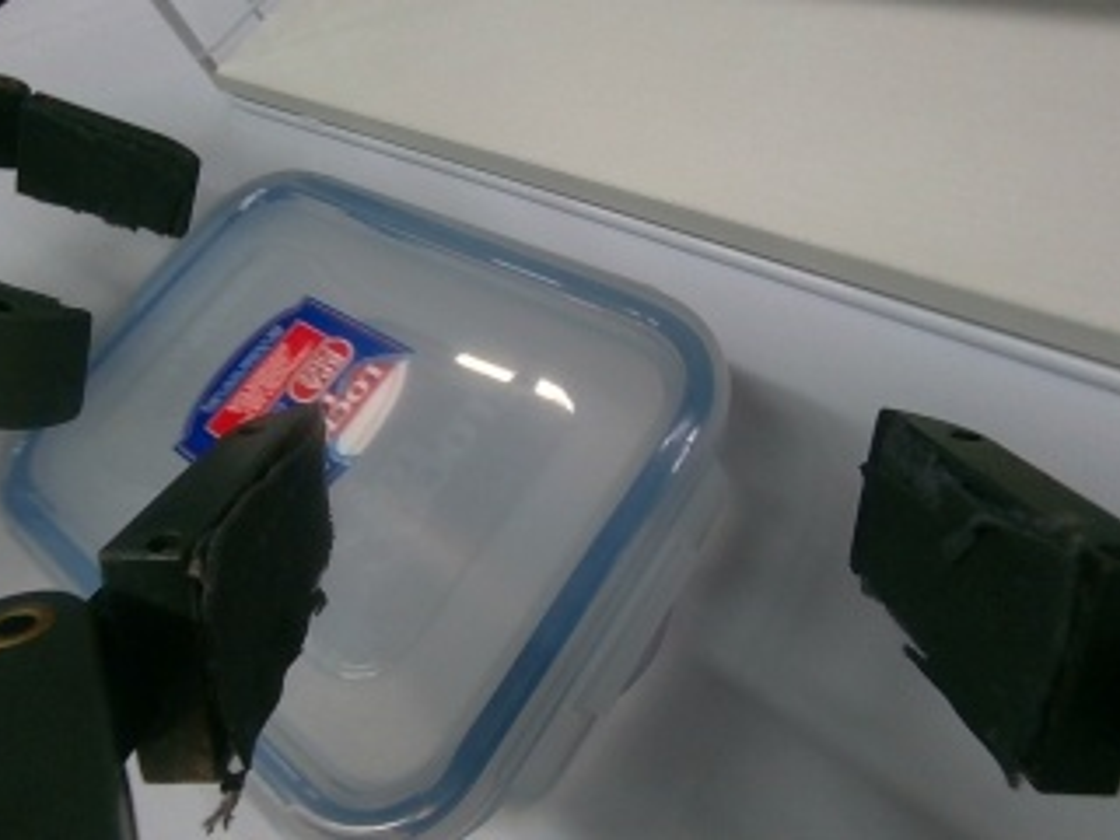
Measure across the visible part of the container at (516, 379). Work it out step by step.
Actual size ≈ 12.7 cm
Opposite edges: (137, 294), (628, 683)
Size in the image = √((628 − 137)² + (683 − 294)²) = 626 px
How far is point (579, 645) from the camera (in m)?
0.099
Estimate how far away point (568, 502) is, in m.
0.107
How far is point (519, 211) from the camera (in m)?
0.212
